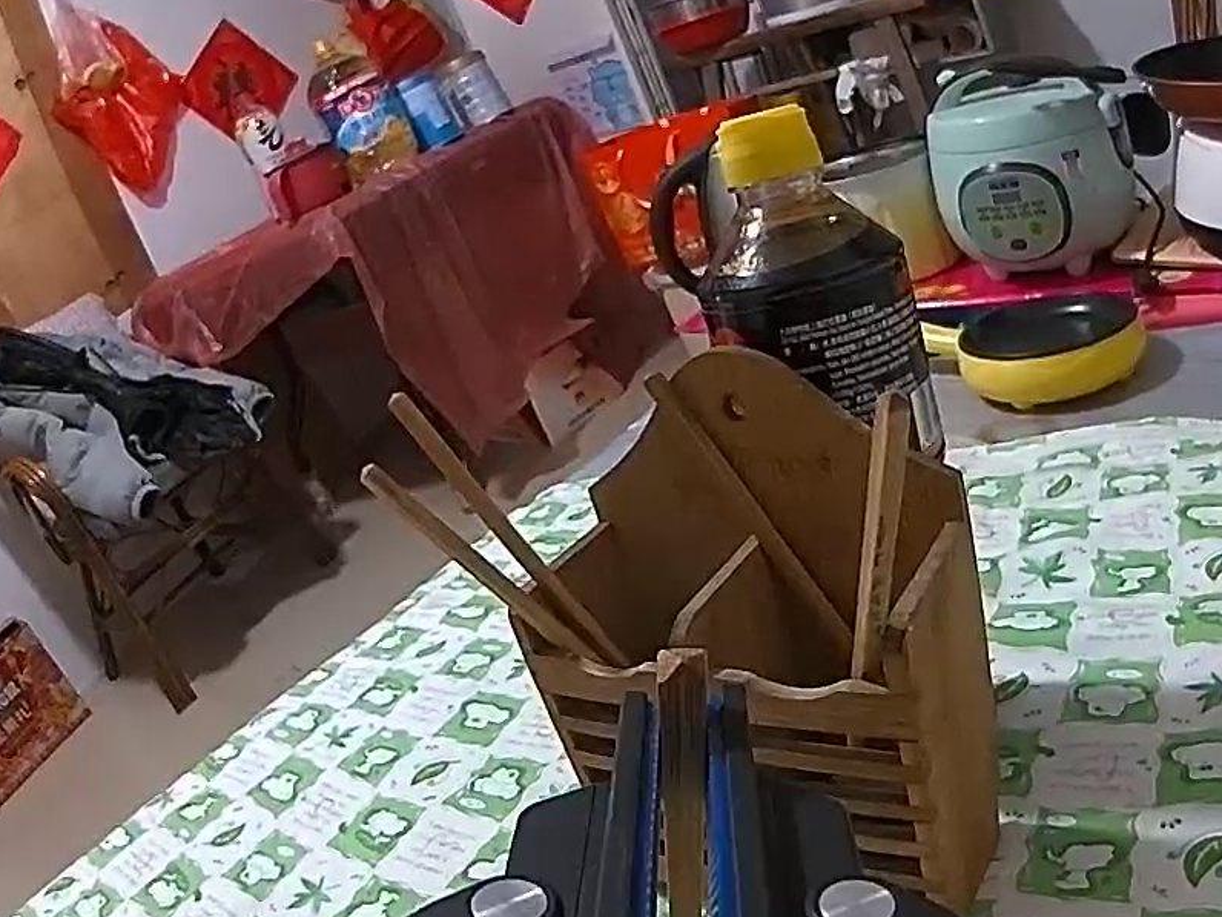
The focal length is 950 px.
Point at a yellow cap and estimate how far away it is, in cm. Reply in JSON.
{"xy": [772, 145], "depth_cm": 30.0}
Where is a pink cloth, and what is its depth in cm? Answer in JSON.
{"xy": [482, 255], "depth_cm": 198.3}
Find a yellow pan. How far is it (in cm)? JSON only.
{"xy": [1037, 352], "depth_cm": 66.1}
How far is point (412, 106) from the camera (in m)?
1.914
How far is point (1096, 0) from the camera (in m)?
2.015
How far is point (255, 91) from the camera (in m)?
2.521
